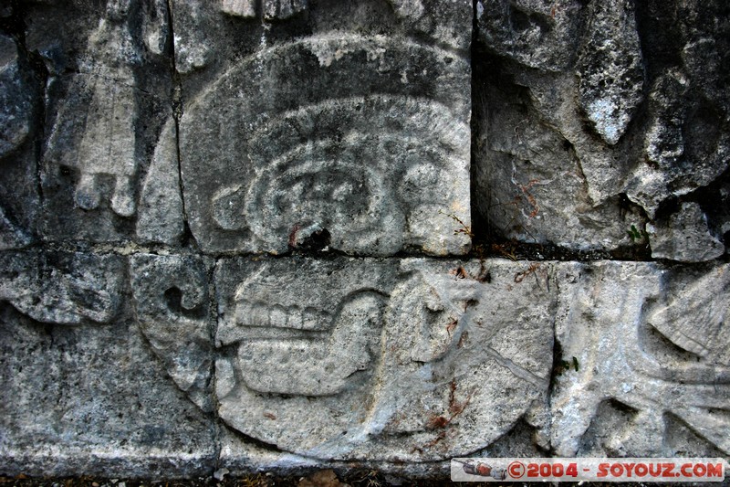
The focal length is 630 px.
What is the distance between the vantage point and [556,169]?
2555 millimetres

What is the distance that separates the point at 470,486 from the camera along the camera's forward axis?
2.62 metres

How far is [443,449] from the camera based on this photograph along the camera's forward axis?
2602 millimetres

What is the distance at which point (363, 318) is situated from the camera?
2500 millimetres

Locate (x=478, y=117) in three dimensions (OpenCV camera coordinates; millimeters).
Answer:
(464, -515, 2576)

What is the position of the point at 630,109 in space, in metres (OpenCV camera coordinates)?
(1.01, -0.51, 2.39)

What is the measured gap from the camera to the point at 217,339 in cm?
250

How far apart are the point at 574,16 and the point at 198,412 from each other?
2128 mm

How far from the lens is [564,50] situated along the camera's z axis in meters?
2.38

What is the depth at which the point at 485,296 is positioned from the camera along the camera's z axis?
2.51 m

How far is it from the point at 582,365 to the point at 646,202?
702mm

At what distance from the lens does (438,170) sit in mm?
2420

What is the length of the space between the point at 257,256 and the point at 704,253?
5.75 feet

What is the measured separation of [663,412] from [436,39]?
1750 mm

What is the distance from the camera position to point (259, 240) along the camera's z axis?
2.44 metres

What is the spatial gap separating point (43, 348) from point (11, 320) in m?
0.17

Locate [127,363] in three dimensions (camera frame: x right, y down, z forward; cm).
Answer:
(-95, 48, 253)

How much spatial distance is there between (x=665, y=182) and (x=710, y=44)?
0.53 metres
